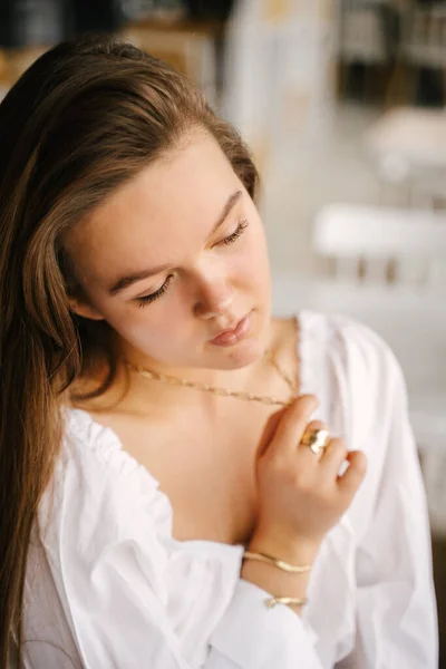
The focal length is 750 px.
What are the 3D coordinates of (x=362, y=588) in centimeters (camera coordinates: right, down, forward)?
(18, 32, 96)

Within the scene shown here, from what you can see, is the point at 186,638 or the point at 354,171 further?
the point at 354,171

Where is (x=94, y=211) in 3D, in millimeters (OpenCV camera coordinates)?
(-120, -115, 702)

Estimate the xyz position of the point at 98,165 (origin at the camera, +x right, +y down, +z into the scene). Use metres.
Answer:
(-0.11, -0.15, 0.68)

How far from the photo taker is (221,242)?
760 millimetres

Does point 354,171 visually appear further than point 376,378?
Yes

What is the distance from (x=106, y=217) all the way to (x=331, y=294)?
106 centimetres

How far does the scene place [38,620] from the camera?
82 cm

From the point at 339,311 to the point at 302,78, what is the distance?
371 centimetres

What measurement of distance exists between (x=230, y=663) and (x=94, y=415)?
1.04 feet

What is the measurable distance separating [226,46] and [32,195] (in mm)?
5602

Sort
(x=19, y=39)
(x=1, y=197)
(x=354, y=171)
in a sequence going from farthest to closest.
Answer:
1. (x=354, y=171)
2. (x=19, y=39)
3. (x=1, y=197)

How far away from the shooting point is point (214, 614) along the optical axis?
33.8 inches

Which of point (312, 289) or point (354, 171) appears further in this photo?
point (354, 171)

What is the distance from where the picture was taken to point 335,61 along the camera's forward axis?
6352 mm

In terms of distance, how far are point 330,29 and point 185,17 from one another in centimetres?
131

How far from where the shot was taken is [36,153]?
69cm

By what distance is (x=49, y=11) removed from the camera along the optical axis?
3486 mm

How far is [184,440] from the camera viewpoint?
3.12 ft

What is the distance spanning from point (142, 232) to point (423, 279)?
1176 millimetres

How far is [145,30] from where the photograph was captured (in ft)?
17.2

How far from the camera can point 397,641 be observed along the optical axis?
92 centimetres

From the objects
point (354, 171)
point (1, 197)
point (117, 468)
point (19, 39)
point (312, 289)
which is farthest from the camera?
point (354, 171)
